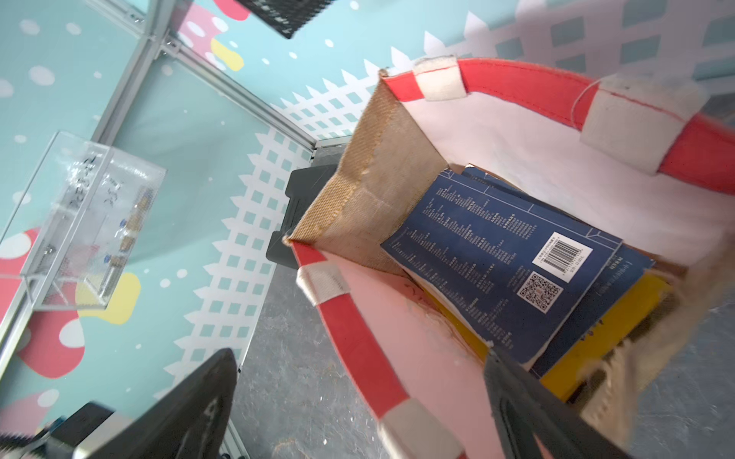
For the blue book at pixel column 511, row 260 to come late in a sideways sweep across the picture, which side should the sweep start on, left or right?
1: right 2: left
2: left
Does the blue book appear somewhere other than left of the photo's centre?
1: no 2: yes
2: yes
